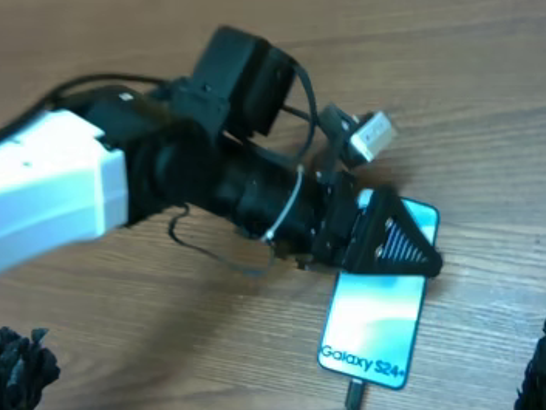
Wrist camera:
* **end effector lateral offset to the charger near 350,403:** right: 50 millimeters
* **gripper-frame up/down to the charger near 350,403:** down: 271 millimeters
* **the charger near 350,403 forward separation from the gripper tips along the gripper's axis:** 227 millimeters
